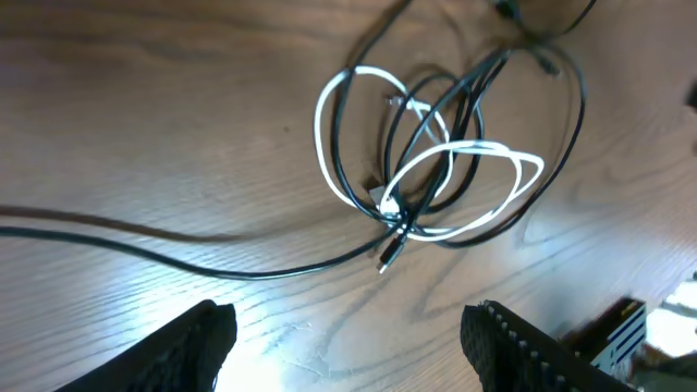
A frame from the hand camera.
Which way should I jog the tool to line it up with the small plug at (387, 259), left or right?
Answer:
right
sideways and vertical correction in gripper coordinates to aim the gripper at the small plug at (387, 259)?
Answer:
right: 1.1 inches, then down: 3.6 inches
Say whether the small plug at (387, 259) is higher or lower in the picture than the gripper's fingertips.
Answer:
higher
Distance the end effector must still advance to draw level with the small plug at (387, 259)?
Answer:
~6.1 inches
